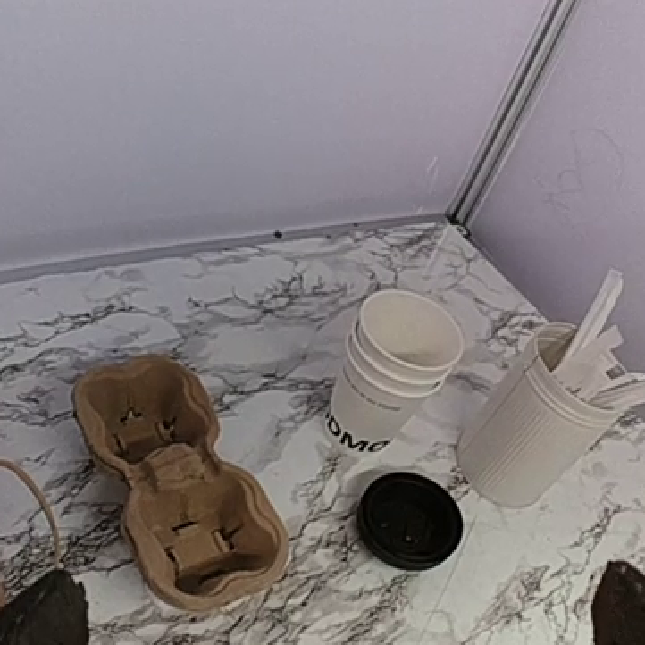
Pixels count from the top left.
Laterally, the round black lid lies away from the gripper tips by 0.07 m to the right.
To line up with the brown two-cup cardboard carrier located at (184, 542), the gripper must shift left.
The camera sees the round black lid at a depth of 0.48 m.
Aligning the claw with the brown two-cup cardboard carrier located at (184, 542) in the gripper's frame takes 0.11 m to the left and 0.25 m down.
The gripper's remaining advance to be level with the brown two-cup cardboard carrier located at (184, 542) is 0.24 m.
